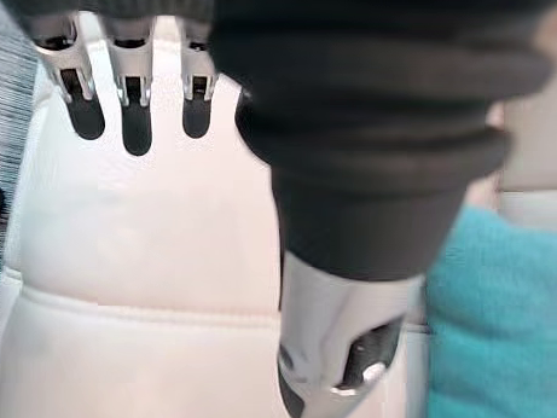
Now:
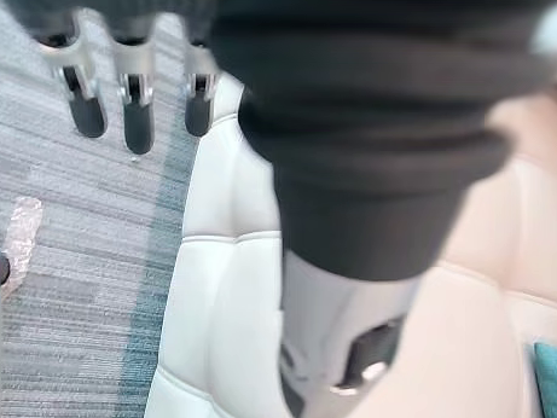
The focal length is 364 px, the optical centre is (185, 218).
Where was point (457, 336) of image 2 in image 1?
hidden
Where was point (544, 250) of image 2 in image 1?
hidden
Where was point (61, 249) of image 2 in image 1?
out of view
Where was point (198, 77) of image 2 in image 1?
on the gripper
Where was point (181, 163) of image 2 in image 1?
hidden
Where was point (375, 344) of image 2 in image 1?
on the gripper
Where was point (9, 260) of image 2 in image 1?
out of view
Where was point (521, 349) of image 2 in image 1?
hidden
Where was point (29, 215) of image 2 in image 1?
out of view
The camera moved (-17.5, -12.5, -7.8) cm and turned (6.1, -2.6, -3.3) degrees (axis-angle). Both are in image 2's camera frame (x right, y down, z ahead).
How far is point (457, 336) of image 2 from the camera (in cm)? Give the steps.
Match in image 1: hidden, so can't triangulate
Depth by eye ≈ 36.6 cm
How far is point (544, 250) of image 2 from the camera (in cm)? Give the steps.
Match in image 1: hidden, so can't triangulate
Depth by eye ≈ 48.9 cm
